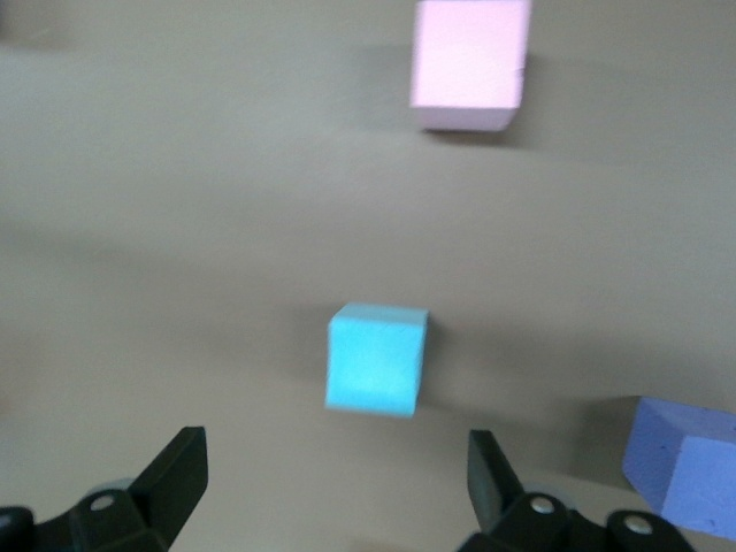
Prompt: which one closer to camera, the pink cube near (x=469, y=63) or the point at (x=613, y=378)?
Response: the pink cube near (x=469, y=63)

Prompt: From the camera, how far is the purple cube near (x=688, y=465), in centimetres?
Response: 26 centimetres

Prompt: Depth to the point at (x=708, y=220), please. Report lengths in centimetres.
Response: 30 centimetres

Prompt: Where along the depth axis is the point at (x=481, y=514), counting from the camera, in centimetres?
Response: 13 centimetres

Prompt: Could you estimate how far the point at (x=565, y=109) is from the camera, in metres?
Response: 0.31 metres

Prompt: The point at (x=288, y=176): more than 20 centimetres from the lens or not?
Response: yes

